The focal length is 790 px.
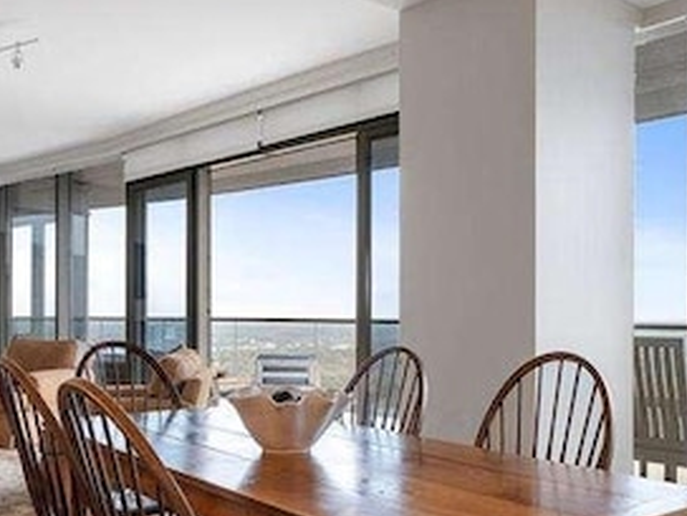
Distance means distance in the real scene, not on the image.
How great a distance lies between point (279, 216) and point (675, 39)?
3.70 meters

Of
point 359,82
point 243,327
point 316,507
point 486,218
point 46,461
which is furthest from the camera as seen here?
point 243,327

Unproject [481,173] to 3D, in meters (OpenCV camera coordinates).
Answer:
(0.60, -0.35, 3.47)

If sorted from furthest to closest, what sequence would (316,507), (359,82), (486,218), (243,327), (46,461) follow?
(243,327), (359,82), (486,218), (46,461), (316,507)

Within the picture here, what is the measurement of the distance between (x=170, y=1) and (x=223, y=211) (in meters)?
2.59

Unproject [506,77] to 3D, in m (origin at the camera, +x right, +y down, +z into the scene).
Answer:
(0.68, -0.74, 3.39)

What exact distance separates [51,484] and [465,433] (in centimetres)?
200

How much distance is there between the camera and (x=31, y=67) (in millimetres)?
5324

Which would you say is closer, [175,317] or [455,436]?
[455,436]

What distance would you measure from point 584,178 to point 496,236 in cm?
47

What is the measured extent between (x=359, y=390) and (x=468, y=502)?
1897 millimetres

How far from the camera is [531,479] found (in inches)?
71.1

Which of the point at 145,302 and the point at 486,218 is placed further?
the point at 145,302

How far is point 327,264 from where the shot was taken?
6.17 m

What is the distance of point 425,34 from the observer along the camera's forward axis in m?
3.78

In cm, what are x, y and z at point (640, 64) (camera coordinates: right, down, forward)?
(149, -95, 409)

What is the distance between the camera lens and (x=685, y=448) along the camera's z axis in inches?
143

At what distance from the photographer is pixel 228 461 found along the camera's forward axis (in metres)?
1.97

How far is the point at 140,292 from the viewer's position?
7.21 metres

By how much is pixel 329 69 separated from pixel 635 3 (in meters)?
2.07

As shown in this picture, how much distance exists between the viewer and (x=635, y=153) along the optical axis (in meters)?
3.72

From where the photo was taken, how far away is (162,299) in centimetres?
703

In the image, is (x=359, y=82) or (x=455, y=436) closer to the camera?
(x=455, y=436)
